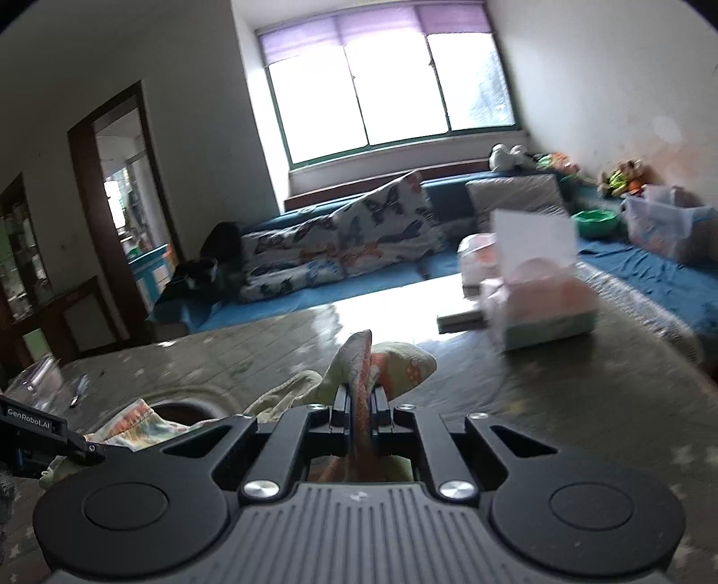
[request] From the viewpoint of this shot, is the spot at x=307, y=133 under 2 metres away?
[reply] No.
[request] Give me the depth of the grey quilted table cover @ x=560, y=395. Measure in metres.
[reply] 0.251 metres or so.
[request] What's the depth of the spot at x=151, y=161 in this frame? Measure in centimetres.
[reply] 182.9 centimetres or so.
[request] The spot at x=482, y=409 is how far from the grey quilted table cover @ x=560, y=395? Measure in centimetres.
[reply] Roughly 7.5 centimetres in a straight line.
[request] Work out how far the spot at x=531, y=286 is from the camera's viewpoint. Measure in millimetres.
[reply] It's 315 millimetres away.
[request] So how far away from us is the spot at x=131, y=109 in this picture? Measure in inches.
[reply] Its depth is about 70.8 inches.
